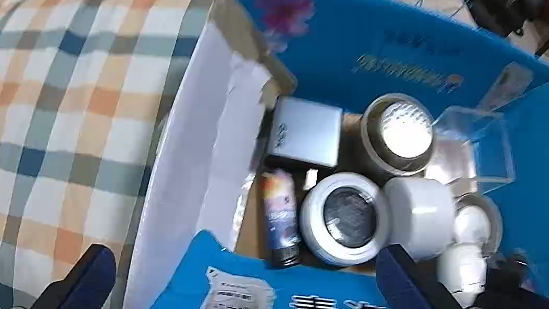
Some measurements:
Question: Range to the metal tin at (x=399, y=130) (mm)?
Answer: It's about 232 mm away.

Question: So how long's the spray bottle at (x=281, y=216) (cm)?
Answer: It's about 7.8 cm long.

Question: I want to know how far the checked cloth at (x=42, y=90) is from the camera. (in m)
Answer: 0.296 m or so.

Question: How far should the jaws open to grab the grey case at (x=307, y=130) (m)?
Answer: Probably around 0.056 m.

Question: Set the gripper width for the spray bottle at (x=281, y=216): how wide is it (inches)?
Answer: Best guess: 1.0 in.

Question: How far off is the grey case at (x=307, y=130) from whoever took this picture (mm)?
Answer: The depth is 252 mm.

